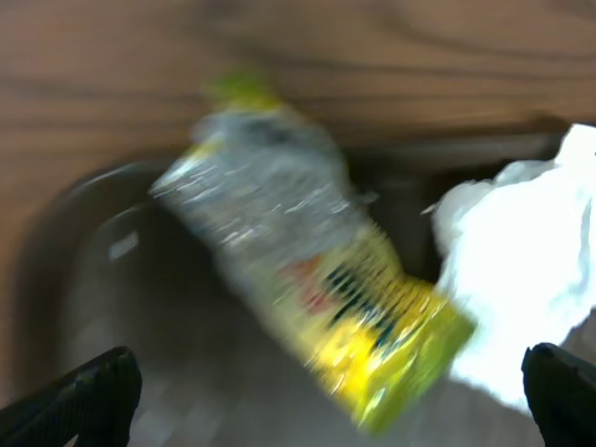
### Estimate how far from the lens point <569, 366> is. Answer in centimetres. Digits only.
7.4

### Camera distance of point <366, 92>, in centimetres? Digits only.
18.5

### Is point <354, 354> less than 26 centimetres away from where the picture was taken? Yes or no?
Yes

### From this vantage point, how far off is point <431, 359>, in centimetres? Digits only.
14.6

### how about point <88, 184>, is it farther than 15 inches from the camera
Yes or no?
No

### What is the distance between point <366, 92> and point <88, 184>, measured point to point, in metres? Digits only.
0.125

